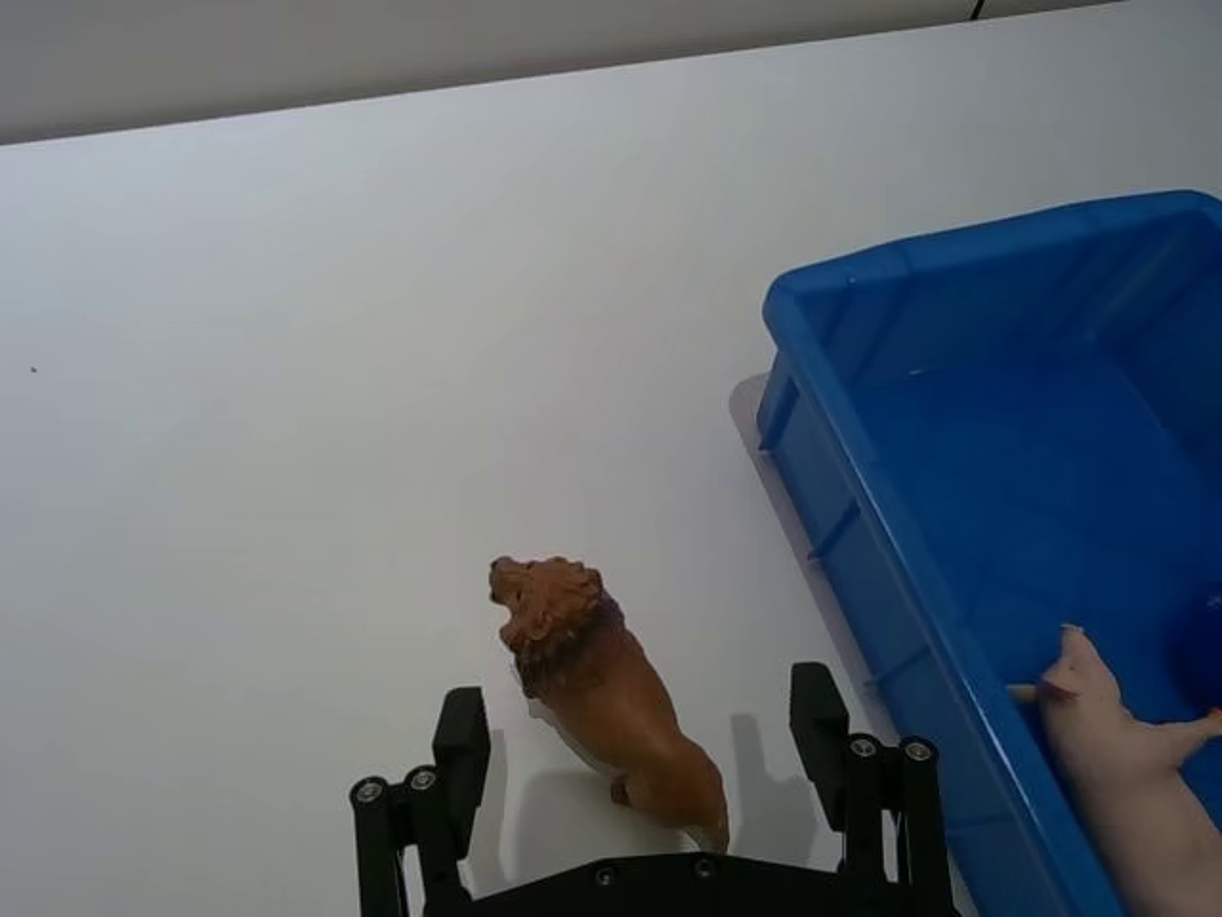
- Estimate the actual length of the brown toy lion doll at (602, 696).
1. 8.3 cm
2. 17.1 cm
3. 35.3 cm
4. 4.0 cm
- 1.
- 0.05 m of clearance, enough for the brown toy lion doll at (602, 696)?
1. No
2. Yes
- 2.
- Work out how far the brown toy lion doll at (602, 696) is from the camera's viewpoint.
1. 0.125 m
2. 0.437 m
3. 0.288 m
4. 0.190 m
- 4.
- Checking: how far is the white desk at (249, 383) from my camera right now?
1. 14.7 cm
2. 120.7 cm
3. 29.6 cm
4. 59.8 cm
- 3.
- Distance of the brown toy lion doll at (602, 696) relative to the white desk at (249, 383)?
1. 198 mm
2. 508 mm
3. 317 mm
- 1.
